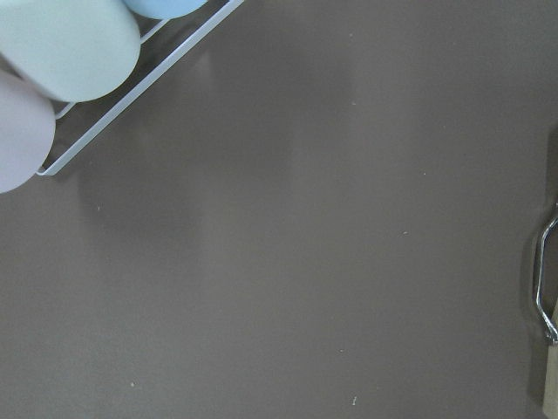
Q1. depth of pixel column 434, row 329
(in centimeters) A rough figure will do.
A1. Approximately 33 centimeters

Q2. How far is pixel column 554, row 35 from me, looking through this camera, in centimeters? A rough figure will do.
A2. Approximately 31 centimeters

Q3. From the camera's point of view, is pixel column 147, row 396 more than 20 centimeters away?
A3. Yep

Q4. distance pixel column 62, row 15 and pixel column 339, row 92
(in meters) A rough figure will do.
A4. Approximately 0.20 meters

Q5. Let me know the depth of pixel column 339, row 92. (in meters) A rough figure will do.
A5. Approximately 0.32 meters

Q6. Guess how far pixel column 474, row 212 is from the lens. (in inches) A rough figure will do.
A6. Approximately 13 inches

